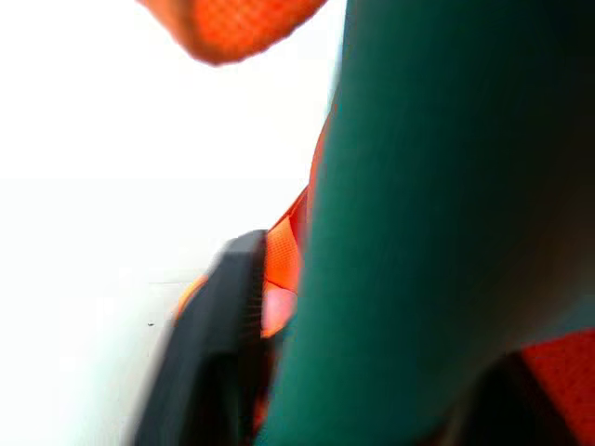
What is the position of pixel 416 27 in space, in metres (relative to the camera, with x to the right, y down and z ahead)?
(0.020, -0.031, 0.058)

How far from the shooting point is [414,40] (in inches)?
2.27

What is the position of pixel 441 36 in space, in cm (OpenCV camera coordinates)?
(2.3, -2.9, 5.6)

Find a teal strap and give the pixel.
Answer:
[437, 214]

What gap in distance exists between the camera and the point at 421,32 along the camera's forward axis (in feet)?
0.188

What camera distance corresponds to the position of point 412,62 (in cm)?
5.8

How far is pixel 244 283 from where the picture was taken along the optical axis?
6.8 cm

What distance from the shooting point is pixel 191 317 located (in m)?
0.064

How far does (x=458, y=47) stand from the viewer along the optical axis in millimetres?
56

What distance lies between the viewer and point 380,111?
2.32 inches

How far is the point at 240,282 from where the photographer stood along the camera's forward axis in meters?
0.068
